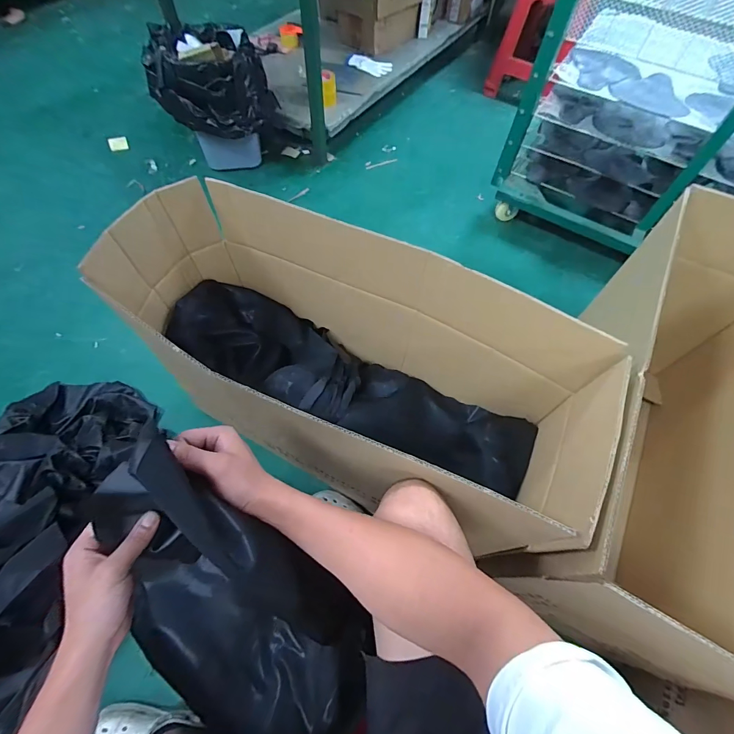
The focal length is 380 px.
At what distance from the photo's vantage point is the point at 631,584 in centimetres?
81.5

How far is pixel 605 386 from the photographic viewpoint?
1.862 feet

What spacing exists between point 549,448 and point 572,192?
3.619ft

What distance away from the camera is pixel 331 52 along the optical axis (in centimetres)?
166.8

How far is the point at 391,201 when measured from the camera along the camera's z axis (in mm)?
1467

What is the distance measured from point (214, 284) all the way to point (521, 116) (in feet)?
3.532

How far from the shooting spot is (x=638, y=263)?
0.907 metres

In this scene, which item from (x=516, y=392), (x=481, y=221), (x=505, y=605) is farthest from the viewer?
(x=481, y=221)

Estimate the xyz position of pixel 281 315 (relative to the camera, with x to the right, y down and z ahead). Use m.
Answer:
(-0.215, -0.130, 0.954)

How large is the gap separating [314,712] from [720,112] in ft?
5.431

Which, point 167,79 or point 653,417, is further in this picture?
point 167,79

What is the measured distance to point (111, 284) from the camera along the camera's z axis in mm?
648

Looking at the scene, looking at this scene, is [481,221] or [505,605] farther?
[481,221]

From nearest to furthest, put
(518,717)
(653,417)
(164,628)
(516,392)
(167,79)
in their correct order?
(518,717)
(164,628)
(516,392)
(653,417)
(167,79)

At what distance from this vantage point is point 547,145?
1.364m

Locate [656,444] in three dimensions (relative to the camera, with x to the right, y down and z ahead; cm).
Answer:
(74.6, 19.9, 97.4)

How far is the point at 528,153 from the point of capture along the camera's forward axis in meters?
1.403

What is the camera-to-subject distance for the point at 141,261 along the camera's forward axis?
70.5 centimetres

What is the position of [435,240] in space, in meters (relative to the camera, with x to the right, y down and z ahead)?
(0.248, -0.458, 1.363)

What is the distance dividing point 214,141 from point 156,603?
1421 millimetres

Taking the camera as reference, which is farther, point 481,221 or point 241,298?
point 481,221

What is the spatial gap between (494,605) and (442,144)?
1980mm

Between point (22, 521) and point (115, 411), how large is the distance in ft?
0.931
